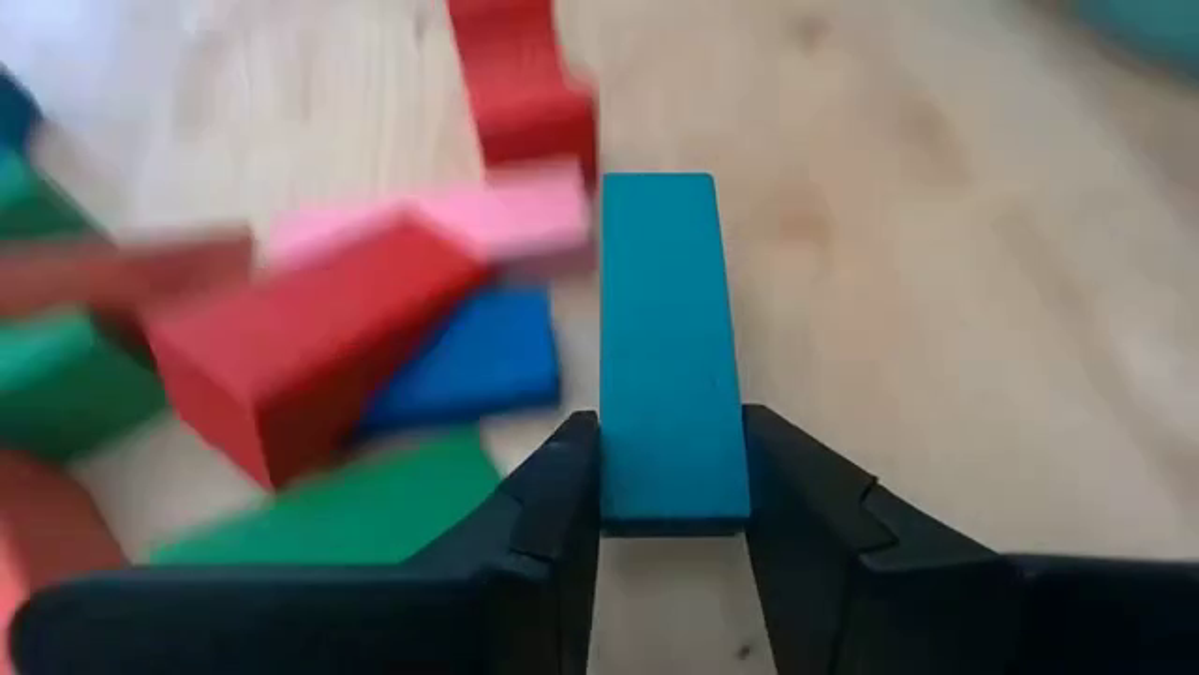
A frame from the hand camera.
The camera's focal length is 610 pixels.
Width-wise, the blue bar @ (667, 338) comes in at 2.3 centimetres.
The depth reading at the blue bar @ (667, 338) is 10.9 centimetres.
